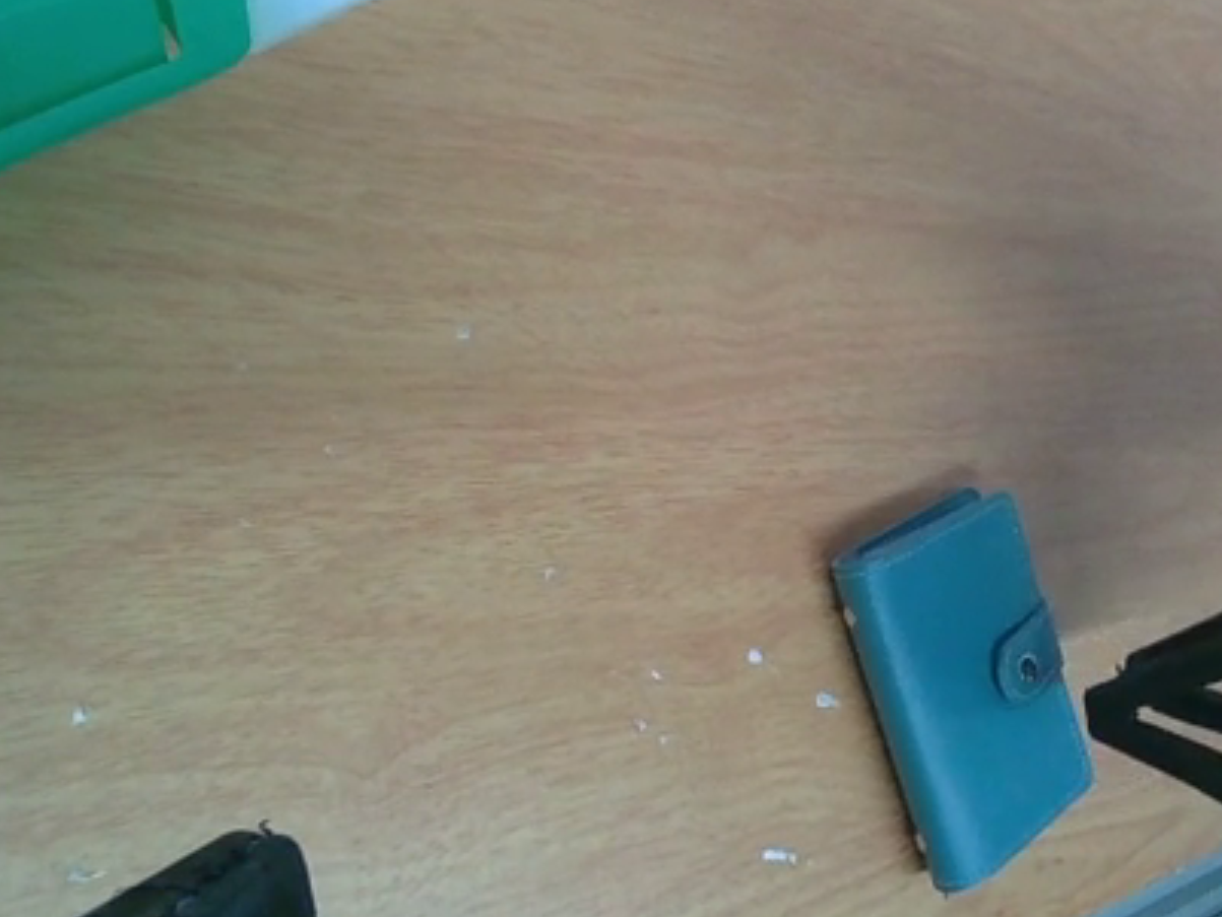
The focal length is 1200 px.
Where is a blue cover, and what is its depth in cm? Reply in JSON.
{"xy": [952, 623], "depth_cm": 36.3}
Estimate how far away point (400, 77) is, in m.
0.280
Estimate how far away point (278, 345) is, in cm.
25.4
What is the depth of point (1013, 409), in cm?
42.1
